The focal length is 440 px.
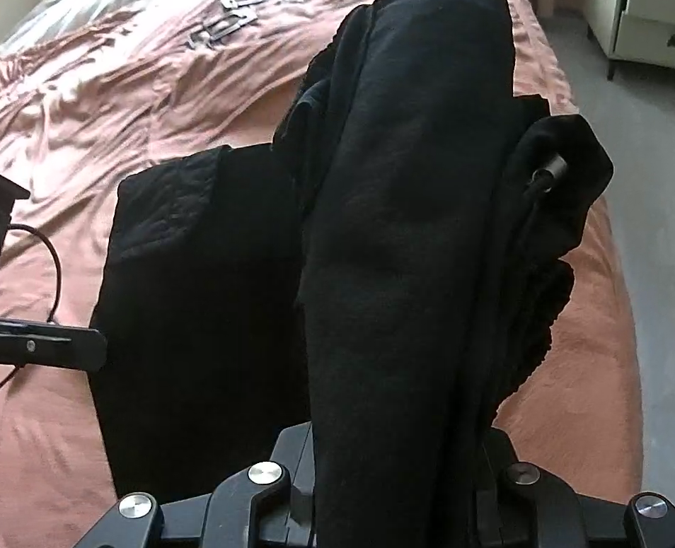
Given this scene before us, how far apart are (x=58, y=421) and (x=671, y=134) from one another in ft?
4.263

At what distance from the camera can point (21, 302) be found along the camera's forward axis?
371 millimetres

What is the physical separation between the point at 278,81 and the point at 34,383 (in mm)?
377

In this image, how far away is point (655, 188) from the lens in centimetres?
79.2

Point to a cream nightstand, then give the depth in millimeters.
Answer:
(674, 10), 756 millimeters

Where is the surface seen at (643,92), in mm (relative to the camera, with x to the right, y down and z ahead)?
(843, -525, 966)

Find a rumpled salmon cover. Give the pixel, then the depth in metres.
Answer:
(115, 102), 0.536 metres

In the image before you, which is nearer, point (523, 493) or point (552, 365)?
point (523, 493)

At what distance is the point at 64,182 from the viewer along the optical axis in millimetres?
467

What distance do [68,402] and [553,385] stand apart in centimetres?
34.0

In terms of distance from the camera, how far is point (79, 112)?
21.45 inches

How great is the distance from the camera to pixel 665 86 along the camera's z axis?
38.12 inches

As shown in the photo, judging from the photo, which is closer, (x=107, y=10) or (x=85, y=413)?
(x=85, y=413)

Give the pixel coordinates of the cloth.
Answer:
(186,300)

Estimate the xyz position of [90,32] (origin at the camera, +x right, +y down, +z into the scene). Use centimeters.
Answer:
(-55.5, -52.0, 76.2)

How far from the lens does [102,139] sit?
19.26 inches

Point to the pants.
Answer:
(412, 172)

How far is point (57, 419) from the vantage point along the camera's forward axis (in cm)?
28.4

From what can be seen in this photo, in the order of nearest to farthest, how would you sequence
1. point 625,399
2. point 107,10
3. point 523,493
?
point 523,493 → point 625,399 → point 107,10

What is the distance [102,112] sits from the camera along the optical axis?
53.1 centimetres

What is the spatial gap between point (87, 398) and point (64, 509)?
3.42 inches
